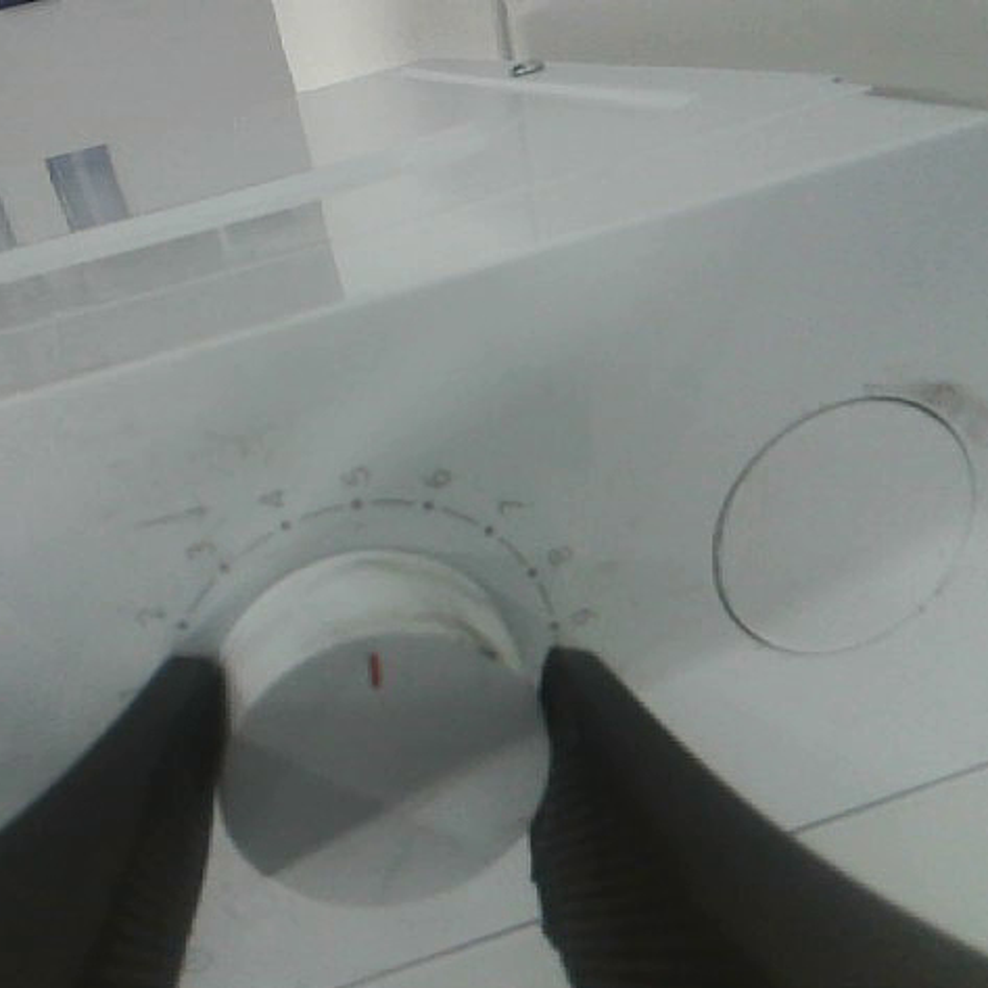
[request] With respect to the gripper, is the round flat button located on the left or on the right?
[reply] Looks like right.
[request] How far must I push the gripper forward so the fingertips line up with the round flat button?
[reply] 1.8 cm in the pointing direction.
